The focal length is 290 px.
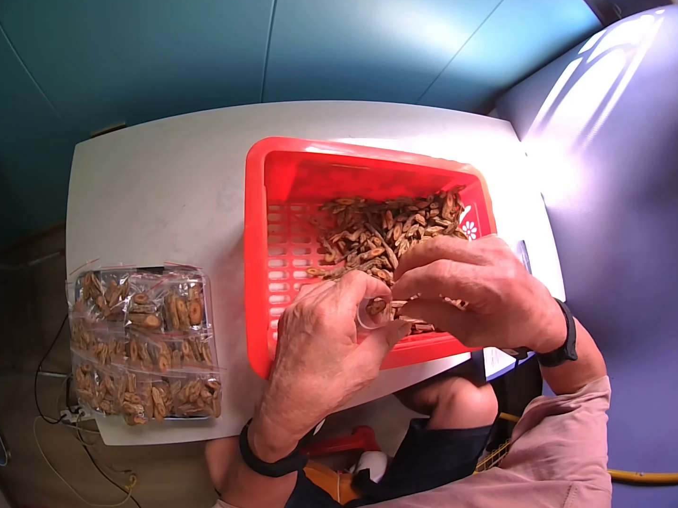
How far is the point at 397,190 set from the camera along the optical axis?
0.357 metres

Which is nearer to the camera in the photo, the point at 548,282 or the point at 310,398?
the point at 310,398

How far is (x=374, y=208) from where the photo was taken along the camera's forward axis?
0.396 metres

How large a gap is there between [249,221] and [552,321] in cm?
27.1

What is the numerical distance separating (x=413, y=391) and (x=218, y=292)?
1.417 ft

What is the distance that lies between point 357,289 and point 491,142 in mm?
561

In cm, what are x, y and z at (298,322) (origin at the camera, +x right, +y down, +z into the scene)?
(-2.8, 4.8, 19.8)

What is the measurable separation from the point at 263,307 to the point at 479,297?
16.5 centimetres

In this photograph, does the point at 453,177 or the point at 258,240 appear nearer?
the point at 258,240

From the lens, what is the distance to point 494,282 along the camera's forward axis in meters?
0.154

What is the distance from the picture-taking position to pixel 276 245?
14.83 inches

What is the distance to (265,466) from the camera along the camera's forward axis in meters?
0.188

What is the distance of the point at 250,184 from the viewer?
0.810ft

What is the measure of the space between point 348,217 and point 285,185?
0.102 metres

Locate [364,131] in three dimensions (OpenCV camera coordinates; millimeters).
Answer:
(44, -203, 452)

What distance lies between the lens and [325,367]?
0.180 m

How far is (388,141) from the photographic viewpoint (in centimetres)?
47.1

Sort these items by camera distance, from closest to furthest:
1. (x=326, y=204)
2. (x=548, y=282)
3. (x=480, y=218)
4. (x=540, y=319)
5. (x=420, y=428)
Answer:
(x=540, y=319), (x=480, y=218), (x=326, y=204), (x=420, y=428), (x=548, y=282)

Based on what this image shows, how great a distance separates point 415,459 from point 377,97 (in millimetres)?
746

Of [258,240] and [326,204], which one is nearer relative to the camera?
[258,240]

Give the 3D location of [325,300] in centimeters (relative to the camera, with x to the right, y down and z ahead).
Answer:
(-0.9, 3.1, 19.2)

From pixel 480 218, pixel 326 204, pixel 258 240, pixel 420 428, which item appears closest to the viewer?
pixel 258 240

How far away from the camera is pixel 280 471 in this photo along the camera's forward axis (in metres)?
0.194
